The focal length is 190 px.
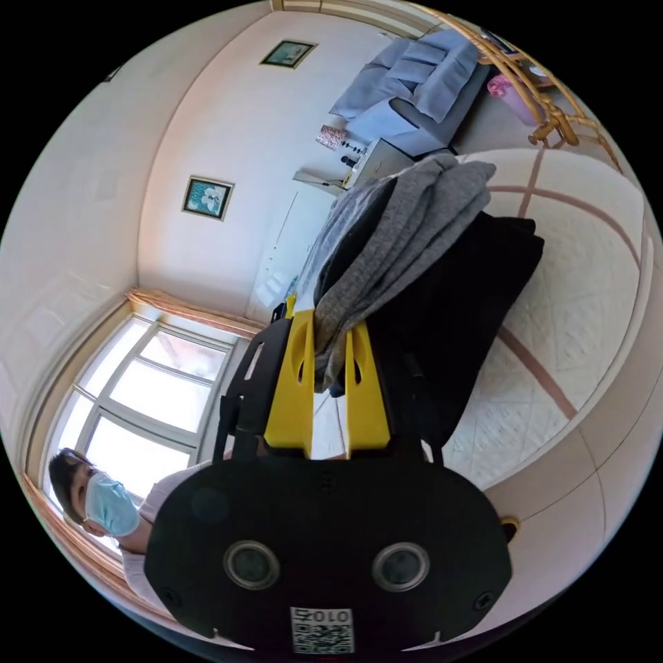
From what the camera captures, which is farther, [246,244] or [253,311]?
[253,311]

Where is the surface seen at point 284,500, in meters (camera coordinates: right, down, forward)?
(-0.012, 0.043, 0.040)

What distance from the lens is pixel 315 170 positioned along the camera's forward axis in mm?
1342

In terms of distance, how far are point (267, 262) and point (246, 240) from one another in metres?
0.31

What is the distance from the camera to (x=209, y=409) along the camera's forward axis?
4.681 ft

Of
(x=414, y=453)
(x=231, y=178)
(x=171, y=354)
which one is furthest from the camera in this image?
(x=171, y=354)

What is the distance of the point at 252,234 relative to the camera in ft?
5.47

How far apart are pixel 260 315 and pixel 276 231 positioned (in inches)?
40.38

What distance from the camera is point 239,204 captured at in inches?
57.64

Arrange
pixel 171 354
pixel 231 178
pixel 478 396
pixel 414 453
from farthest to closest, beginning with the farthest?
pixel 171 354, pixel 231 178, pixel 478 396, pixel 414 453

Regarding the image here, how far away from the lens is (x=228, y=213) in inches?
58.74

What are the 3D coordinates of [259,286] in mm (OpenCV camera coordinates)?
(-790, -598, 2026)

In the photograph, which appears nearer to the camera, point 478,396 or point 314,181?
point 478,396

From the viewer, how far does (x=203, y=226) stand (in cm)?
150.7

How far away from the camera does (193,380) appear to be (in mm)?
1577

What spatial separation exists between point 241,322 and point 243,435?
2.21 meters

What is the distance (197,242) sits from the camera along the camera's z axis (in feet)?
5.20

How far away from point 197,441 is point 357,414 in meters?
1.76

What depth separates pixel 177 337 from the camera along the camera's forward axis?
1.89m

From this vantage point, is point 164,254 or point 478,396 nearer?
point 478,396

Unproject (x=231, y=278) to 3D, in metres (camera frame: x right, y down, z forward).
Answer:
(-1.082, -0.672, 1.904)

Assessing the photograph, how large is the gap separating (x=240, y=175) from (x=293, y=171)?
1.656ft

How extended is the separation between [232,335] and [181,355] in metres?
0.64
